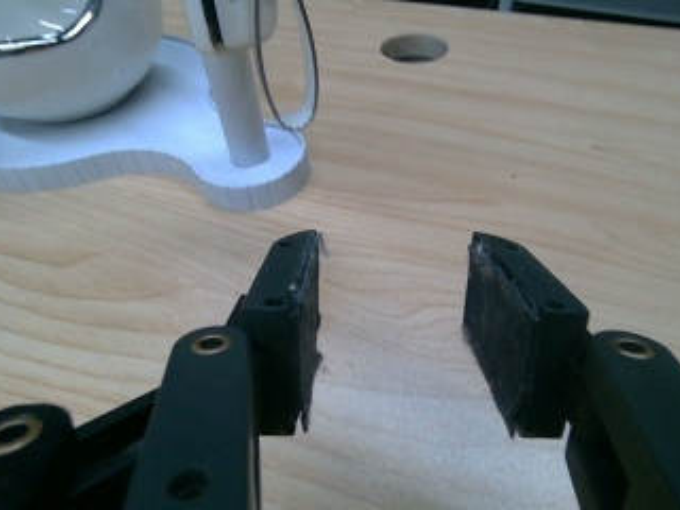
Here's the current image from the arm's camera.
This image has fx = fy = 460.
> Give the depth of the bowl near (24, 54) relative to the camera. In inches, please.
8.5 in, roughly.
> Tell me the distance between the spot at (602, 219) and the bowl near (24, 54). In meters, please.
Around 0.277 m.
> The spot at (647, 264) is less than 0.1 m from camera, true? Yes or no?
No.
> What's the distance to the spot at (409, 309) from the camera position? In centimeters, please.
The depth is 18.3 cm.
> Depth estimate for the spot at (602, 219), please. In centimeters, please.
Around 20.7 cm.
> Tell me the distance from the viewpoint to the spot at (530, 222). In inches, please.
Around 8.3 in.
